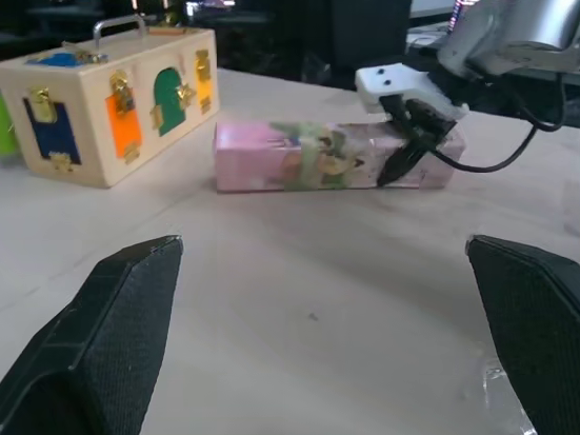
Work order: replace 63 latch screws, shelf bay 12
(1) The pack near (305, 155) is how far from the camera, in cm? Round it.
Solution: 40 centimeters
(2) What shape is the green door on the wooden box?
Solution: Arched at the top
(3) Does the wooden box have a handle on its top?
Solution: Yes, it does
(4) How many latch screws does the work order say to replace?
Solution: 63 latch screws
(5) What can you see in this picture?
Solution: A wooden box with small colourful latched doors, a long pink box, a robot arm with a gripper and cable, and two dark gripper fingers on a pale tabletop.
